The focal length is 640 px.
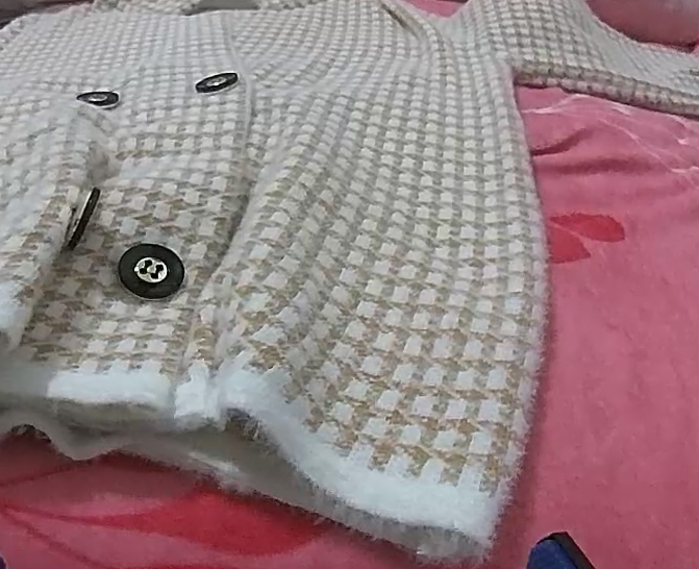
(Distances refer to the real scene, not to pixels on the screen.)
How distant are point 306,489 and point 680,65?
58.7 cm

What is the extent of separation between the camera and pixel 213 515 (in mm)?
193

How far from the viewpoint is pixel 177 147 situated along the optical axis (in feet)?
1.069

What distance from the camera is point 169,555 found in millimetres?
185

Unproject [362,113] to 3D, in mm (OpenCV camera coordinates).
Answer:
(9, -104, 383)

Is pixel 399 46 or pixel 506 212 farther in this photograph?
pixel 399 46

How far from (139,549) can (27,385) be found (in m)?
0.065

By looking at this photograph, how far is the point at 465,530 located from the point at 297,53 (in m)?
0.409

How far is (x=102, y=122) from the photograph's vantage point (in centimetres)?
34.1

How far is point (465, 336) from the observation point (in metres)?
0.238

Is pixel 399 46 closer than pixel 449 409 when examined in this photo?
No

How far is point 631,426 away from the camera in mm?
230

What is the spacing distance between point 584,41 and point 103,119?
0.391 meters

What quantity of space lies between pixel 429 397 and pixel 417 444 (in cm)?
2.0

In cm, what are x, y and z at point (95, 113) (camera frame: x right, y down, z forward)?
(-14.3, -10.3, 34.3)

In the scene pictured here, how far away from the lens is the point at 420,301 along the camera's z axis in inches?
10.17

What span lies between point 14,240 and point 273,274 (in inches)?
3.79

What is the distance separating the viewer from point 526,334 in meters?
0.237

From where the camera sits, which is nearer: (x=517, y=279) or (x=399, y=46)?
(x=517, y=279)

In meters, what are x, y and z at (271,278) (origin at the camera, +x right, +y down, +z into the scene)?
(-0.029, -0.002, 0.237)

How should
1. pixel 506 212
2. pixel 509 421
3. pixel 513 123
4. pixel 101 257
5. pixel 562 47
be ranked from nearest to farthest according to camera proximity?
pixel 509 421 < pixel 101 257 < pixel 506 212 < pixel 513 123 < pixel 562 47

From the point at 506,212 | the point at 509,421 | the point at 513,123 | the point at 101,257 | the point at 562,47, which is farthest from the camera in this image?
the point at 562,47

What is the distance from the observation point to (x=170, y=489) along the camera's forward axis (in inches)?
7.78
